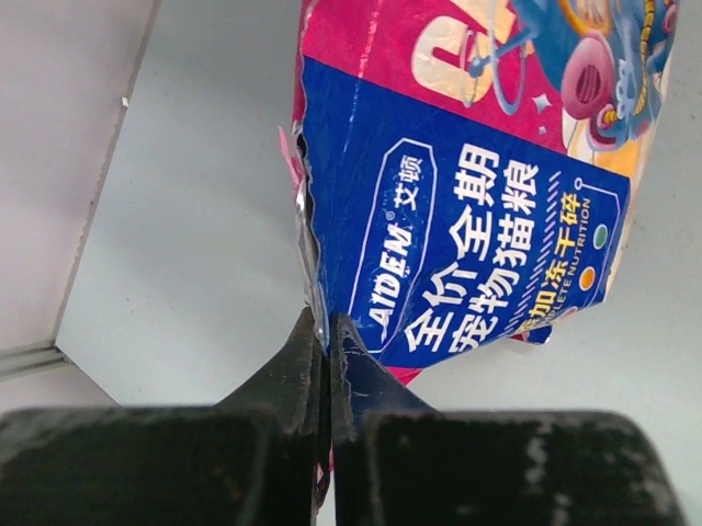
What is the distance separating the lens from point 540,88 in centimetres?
17.0

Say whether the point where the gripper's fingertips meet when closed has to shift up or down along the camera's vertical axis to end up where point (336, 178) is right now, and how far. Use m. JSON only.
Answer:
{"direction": "up", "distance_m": 0.041}

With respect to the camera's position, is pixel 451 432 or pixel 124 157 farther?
pixel 124 157

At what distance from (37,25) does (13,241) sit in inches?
9.97

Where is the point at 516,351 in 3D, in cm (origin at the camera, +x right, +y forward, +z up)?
(13.7, 39.5, -7.3)

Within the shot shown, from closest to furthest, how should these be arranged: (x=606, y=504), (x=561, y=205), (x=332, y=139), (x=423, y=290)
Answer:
(x=606, y=504) → (x=332, y=139) → (x=423, y=290) → (x=561, y=205)

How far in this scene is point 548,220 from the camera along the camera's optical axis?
0.612 ft

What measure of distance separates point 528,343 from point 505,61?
0.285 metres

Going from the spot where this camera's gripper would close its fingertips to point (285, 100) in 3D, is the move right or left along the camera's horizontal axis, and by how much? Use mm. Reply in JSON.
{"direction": "left", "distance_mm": 59}

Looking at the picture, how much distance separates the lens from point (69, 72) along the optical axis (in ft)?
1.717

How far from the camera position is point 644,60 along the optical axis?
21.4 cm

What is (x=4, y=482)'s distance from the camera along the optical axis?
0.030m

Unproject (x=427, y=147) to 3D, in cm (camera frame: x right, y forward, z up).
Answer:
(2.3, 14.5, 3.5)

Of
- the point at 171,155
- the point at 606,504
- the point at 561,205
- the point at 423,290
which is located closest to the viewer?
the point at 606,504

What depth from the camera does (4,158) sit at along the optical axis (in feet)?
1.666

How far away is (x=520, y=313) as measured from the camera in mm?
192

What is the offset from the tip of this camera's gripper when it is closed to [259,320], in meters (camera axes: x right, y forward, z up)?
(-0.091, 0.354, -0.044)

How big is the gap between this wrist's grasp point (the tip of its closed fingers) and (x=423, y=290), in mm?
33

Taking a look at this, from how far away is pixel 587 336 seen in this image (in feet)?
1.223

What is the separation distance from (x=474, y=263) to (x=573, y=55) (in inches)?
3.45

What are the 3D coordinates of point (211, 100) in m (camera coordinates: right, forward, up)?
(-0.156, 0.518, 0.181)

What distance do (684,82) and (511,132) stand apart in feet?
0.870

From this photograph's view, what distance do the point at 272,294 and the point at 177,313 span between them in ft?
0.458

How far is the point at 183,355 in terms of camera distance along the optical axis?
1.806ft

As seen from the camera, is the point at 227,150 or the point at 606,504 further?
the point at 227,150

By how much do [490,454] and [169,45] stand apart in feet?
2.020

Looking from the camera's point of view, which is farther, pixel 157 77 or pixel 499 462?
pixel 157 77
